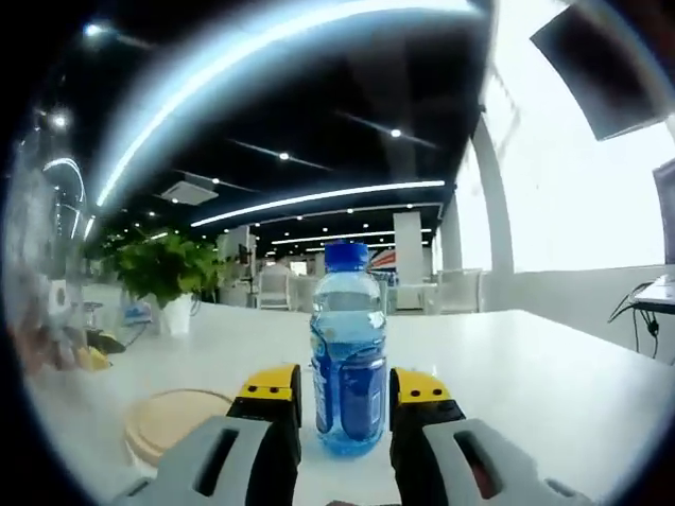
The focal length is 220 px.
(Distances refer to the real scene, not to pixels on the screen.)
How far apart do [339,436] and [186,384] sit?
0.274m

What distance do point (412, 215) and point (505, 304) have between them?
3814 millimetres

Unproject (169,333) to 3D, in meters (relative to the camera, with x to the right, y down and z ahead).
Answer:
(-0.522, 0.242, 0.515)

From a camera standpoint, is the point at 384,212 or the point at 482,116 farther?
the point at 384,212

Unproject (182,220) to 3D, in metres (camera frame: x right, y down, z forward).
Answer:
(-3.786, -0.823, 4.473)

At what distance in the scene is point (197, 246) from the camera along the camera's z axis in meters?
0.563

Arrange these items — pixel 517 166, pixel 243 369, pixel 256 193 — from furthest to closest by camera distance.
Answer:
pixel 256 193
pixel 517 166
pixel 243 369

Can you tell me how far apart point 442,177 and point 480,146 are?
155.5cm

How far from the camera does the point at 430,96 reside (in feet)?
6.576

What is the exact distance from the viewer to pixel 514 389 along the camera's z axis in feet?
0.661

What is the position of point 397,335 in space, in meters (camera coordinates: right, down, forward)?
(0.179, 0.249, 0.627)

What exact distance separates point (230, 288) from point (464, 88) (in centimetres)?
482.8

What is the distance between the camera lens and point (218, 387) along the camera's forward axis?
0.276m

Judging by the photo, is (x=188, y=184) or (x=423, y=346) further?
(x=188, y=184)

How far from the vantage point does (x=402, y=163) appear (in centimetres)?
342.2

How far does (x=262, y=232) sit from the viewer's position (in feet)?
17.760

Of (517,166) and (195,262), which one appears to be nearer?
(195,262)

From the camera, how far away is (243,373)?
0.345 meters

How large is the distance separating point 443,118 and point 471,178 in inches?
40.83

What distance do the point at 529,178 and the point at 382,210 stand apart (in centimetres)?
419.7

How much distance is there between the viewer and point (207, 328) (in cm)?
66.7

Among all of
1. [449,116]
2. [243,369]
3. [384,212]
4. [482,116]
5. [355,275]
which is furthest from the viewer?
[384,212]

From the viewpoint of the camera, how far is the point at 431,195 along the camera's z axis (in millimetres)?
4576
